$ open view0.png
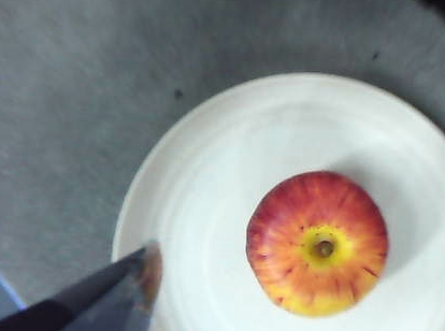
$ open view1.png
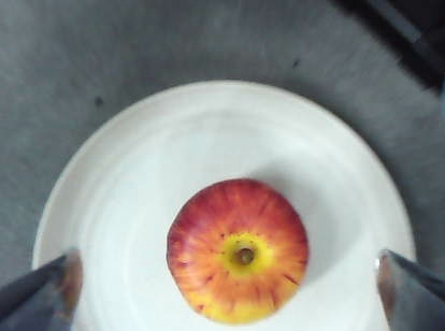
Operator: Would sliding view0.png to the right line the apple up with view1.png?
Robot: No
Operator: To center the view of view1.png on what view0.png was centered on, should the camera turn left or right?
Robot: Left
